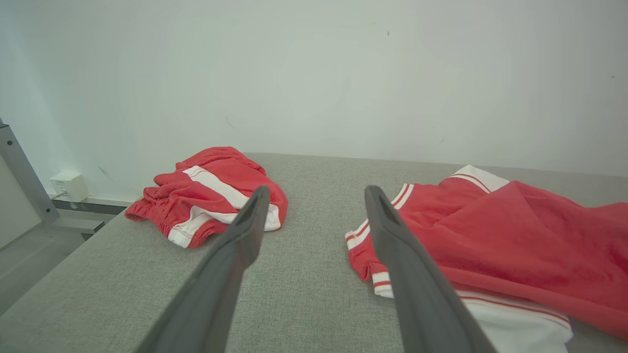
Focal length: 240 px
The width across the white wall box at 68,185 works out to 9.6 cm.
